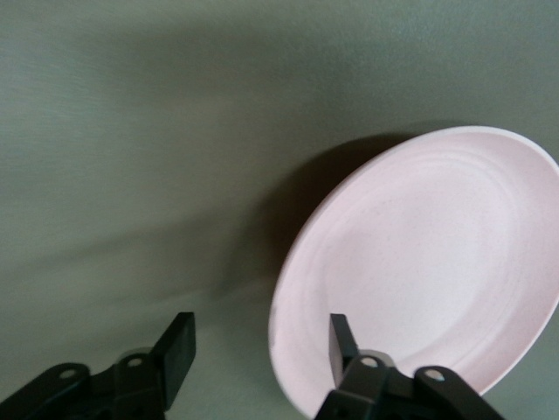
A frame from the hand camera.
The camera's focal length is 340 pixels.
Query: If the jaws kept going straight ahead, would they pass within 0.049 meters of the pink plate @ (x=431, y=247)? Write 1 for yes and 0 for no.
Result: 0
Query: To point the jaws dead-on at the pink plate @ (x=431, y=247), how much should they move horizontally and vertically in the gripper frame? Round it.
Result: 10 centimeters to the right / 4 centimeters up
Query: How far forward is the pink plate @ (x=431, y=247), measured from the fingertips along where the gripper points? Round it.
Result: 5 centimeters
